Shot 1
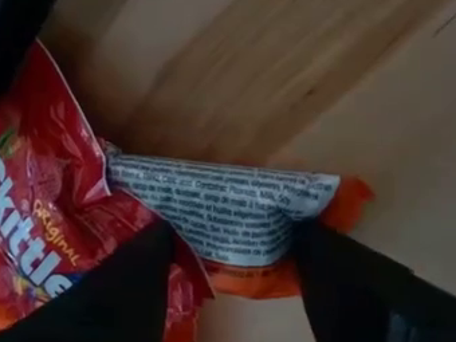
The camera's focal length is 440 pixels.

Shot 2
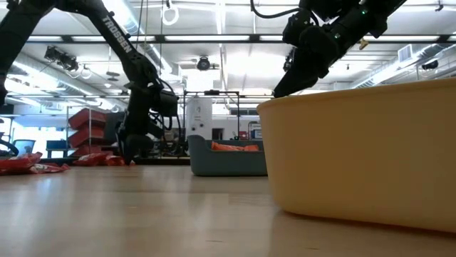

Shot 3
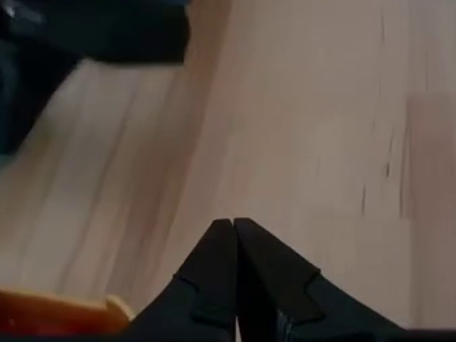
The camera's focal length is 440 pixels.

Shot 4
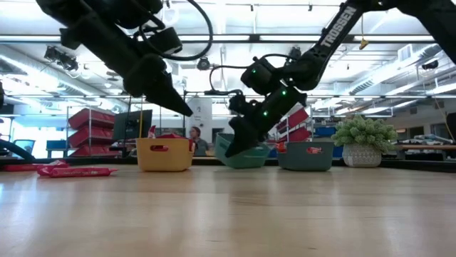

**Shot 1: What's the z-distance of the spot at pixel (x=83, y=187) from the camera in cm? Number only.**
10

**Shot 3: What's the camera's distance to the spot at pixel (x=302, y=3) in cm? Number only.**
29

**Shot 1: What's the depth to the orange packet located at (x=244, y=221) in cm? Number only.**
9

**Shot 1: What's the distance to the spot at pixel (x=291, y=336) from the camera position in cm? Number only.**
12

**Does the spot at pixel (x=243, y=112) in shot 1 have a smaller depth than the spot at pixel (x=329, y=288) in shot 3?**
no

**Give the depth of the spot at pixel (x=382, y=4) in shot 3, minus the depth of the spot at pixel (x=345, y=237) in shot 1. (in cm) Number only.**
18

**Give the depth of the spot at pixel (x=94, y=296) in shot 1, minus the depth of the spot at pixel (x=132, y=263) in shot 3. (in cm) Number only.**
-15

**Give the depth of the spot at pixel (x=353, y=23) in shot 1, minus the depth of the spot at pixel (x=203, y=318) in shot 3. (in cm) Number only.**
2

